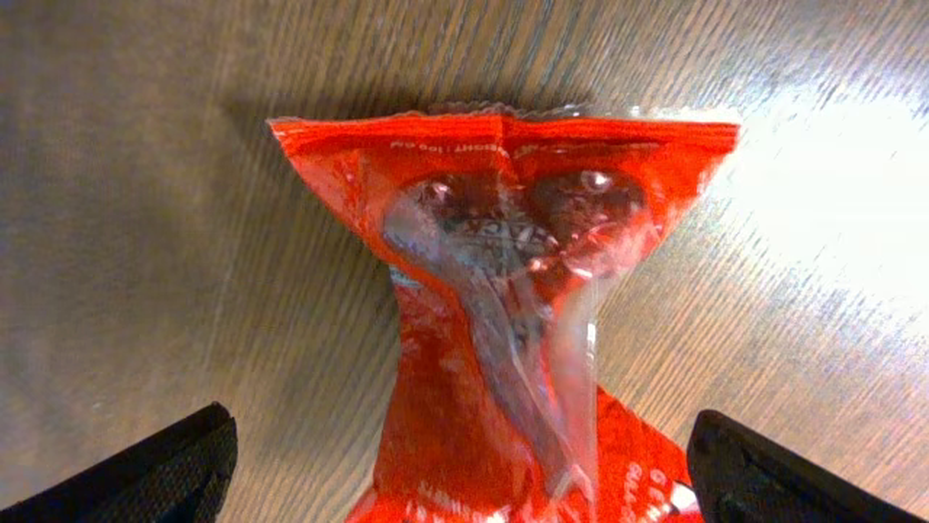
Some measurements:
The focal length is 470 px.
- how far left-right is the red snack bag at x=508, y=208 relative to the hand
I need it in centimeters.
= right by 1.3
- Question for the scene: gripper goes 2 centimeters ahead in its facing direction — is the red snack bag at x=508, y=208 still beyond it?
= yes
